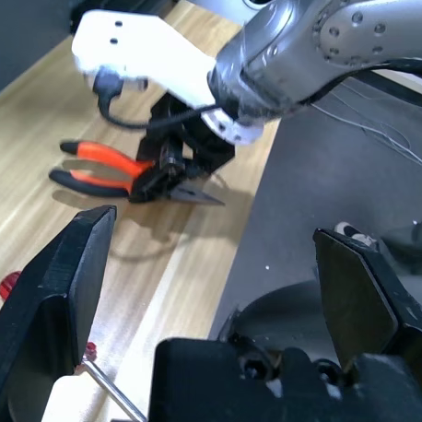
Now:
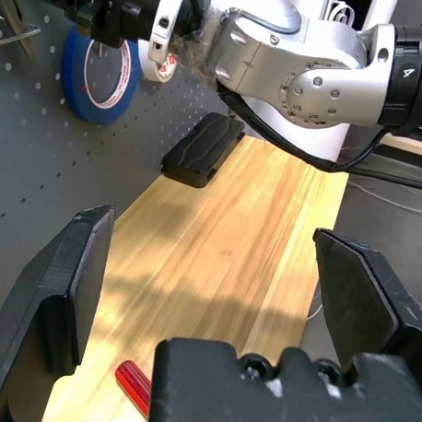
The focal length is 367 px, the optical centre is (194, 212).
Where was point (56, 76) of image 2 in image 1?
out of view
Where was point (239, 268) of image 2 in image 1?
hidden
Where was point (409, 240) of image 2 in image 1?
[334, 149]
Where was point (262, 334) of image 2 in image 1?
[193, 237]
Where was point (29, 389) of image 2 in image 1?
on the gripper
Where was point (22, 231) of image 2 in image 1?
out of view
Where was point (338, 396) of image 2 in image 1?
on the gripper
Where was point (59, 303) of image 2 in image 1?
on the gripper
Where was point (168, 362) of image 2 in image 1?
on the gripper
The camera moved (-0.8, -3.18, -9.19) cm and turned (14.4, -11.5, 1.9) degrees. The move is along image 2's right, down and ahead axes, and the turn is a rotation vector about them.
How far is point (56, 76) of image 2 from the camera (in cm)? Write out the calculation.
Same point in image 1: out of view, so can't triangulate
Depth by eye ≈ 33.0 cm
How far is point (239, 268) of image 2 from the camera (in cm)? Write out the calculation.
Same point in image 1: hidden, so can't triangulate
Depth by eye ≈ 46.9 cm
